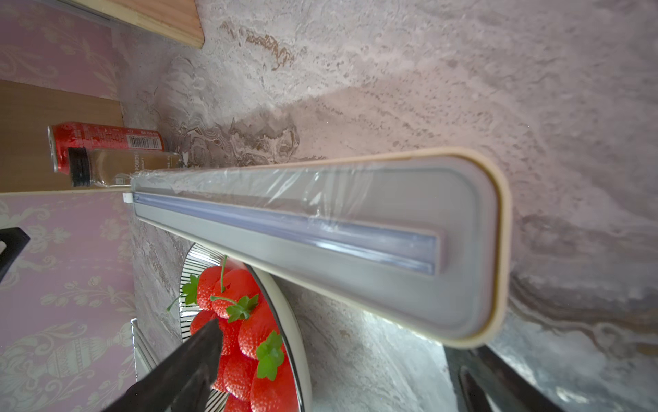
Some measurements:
[INFO] gripper advance to level with the red metal can seen at <72, 133> (inches): 9
[INFO] finger alignment to the red metal can seen at <72, 133> (inches; positive means right and down): [-12, -1]
